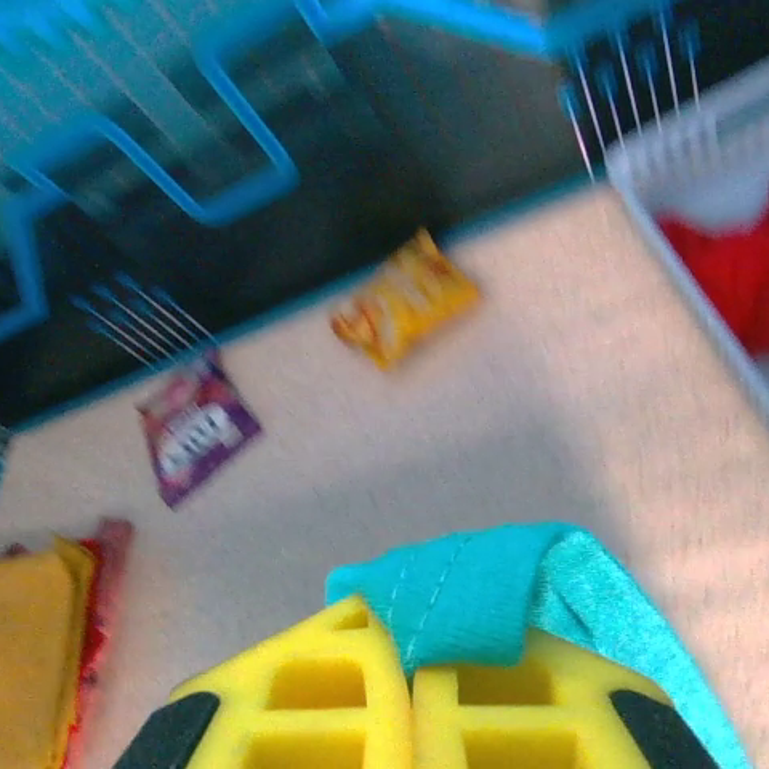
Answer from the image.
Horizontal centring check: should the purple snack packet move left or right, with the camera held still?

Right

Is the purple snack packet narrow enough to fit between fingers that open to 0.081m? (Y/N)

N

